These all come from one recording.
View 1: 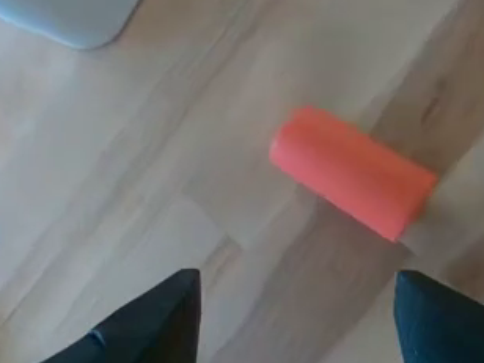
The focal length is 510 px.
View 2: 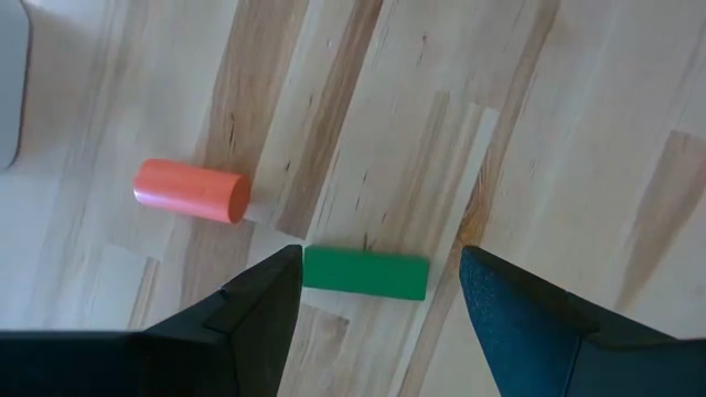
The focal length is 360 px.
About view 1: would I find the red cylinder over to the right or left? right
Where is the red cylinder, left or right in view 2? left
